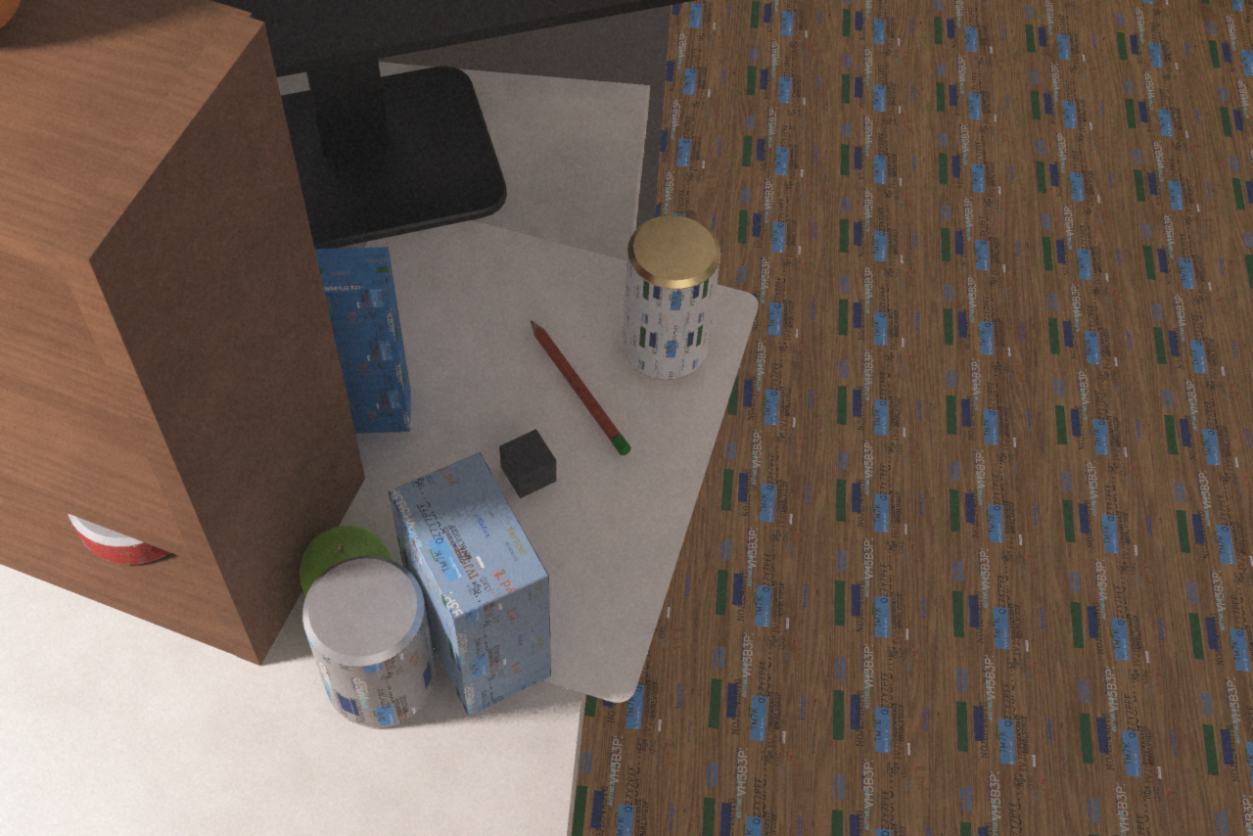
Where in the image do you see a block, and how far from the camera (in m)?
[528, 463], 1.082 m

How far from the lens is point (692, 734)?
200.2cm

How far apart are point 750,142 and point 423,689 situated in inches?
68.27

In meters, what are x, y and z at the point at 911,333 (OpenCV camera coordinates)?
(0.443, -0.131, 2.364)

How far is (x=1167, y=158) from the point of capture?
257.9 cm

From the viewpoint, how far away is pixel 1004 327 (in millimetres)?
2376

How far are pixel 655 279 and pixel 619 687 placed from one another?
281mm

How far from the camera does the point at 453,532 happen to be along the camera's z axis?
91.3cm

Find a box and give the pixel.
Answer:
[476, 581]

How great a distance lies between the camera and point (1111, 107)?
263.9 cm

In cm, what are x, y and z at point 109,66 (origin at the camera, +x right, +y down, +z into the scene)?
(-24.4, -16.6, 71.8)

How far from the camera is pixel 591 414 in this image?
3.726 ft

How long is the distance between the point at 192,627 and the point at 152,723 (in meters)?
0.067

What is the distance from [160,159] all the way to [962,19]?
2.293m

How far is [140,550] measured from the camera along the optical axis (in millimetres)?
1024

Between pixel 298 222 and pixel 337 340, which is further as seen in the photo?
pixel 337 340

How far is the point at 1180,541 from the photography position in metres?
2.182

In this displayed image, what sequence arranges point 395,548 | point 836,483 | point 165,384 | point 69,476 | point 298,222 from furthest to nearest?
point 836,483, point 395,548, point 69,476, point 298,222, point 165,384

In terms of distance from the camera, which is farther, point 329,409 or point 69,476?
point 329,409
